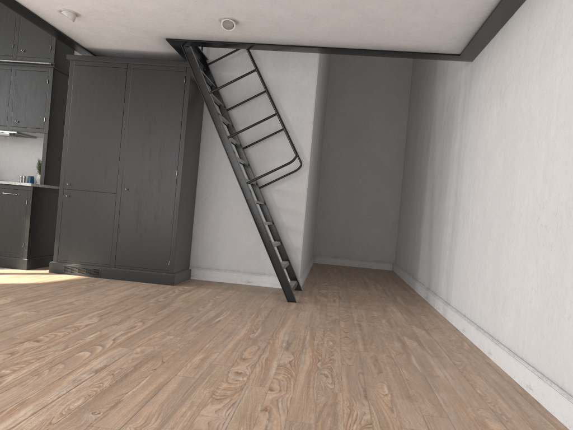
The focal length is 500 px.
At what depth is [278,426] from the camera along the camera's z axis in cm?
200

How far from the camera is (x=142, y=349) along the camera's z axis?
288 centimetres

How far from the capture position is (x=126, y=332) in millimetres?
3216

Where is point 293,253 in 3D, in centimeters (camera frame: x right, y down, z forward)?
(8, 40, 576)

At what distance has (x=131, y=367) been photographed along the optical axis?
2.56 m

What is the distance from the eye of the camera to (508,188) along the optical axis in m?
3.38

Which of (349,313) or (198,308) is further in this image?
(349,313)

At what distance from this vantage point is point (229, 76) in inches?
229

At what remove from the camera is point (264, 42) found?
4.70m

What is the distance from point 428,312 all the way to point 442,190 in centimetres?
141

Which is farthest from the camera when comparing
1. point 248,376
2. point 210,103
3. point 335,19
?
point 210,103

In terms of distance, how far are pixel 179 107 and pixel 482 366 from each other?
3820 mm

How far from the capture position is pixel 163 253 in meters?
5.28

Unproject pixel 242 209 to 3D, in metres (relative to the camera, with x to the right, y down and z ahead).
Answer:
(-0.51, -0.12, 5.81)

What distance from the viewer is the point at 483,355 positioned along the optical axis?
3437 millimetres

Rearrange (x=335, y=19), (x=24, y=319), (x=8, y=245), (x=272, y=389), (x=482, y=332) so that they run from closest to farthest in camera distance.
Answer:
(x=272, y=389), (x=24, y=319), (x=482, y=332), (x=335, y=19), (x=8, y=245)

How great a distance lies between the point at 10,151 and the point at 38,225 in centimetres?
119

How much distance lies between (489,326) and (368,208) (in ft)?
18.9

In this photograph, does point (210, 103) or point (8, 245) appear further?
point (8, 245)

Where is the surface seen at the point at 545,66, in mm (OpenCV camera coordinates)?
(1535, -904, 2936)

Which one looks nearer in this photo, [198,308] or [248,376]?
[248,376]

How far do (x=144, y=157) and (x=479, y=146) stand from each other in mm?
3341

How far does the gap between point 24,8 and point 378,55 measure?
126 inches
